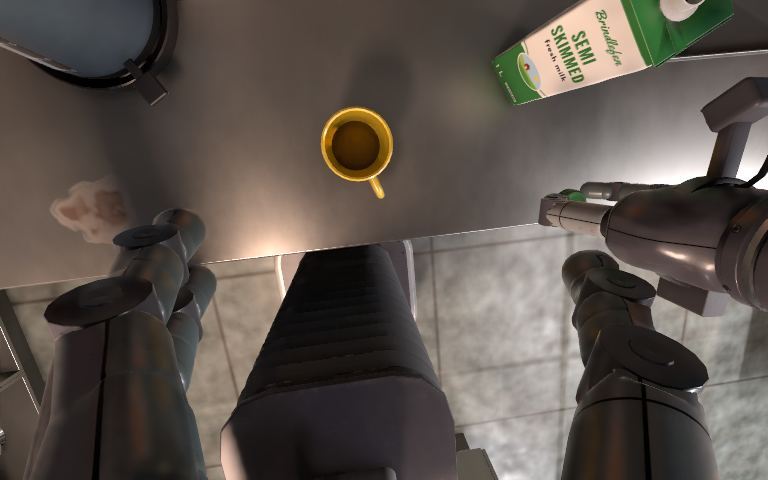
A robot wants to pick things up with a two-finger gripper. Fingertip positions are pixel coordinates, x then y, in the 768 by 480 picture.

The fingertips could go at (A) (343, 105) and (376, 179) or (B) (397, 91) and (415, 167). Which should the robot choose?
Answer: A

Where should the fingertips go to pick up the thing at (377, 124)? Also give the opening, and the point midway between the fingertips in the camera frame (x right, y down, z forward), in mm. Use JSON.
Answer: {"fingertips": [[330, 113], [381, 175]], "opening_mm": 90, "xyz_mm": [-31, -110, 392]}

